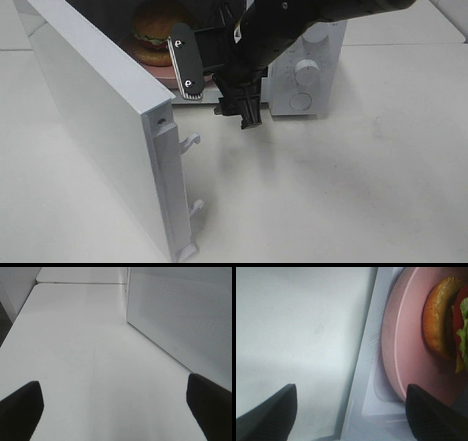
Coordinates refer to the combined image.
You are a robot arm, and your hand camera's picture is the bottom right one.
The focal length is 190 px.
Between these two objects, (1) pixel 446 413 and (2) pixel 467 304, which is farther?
(2) pixel 467 304

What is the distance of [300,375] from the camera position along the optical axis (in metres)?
0.219

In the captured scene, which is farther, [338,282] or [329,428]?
[329,428]

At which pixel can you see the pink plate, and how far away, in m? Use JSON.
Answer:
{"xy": [413, 340], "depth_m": 0.251}

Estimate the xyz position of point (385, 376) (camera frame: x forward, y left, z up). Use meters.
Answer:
(0.230, -0.040, -0.028)

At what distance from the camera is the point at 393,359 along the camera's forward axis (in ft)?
0.605

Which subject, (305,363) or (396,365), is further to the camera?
(305,363)

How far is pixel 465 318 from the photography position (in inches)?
8.49

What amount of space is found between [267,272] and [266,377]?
0.104 meters

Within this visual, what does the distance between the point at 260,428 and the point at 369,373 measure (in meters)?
0.149

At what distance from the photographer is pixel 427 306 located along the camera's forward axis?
0.247 meters

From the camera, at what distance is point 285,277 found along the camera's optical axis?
0.194 m

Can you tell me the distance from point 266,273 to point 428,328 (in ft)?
0.646

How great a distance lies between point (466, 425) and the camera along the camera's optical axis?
0.075 metres

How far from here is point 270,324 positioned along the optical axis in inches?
7.56

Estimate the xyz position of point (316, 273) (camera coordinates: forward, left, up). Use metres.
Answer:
(0.212, 0.041, 0.091)

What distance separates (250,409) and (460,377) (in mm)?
296

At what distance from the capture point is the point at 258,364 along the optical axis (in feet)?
0.627
